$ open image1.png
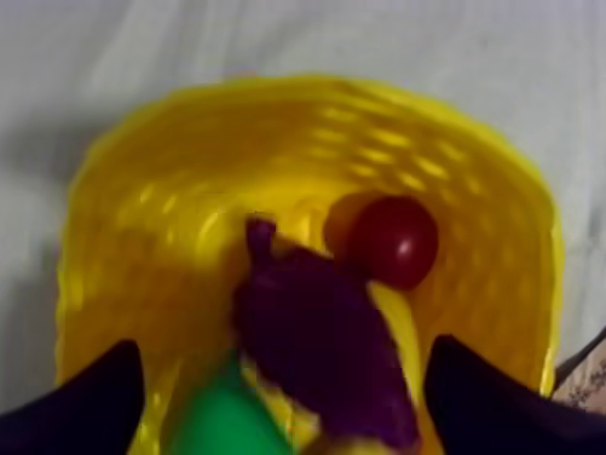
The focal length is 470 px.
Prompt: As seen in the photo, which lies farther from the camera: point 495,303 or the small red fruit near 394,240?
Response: the small red fruit near 394,240

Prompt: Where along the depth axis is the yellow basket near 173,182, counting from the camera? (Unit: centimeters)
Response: about 21.3 cm

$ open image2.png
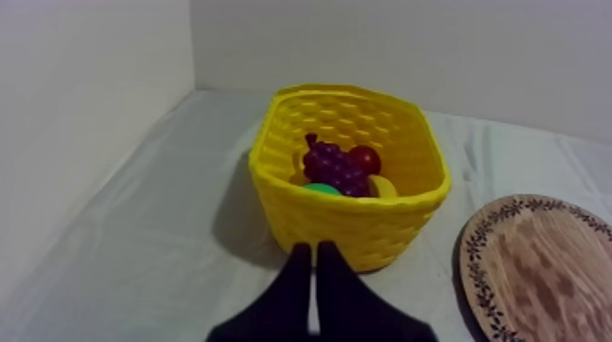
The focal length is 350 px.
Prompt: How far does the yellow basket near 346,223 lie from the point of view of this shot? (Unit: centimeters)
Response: about 29.5 cm

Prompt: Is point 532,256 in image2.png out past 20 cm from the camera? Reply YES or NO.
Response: YES

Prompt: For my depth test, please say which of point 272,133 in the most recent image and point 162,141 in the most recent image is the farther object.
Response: point 162,141 in the most recent image

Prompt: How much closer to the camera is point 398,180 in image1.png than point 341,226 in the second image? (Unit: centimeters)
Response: 6.3 cm

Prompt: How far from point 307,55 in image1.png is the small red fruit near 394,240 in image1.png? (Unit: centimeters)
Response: about 13.7 cm

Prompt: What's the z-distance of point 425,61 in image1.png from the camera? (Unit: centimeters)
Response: about 29.4 cm

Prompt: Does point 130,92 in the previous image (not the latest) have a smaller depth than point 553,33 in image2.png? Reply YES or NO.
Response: YES

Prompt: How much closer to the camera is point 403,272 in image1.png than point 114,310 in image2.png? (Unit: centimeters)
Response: 5.7 cm

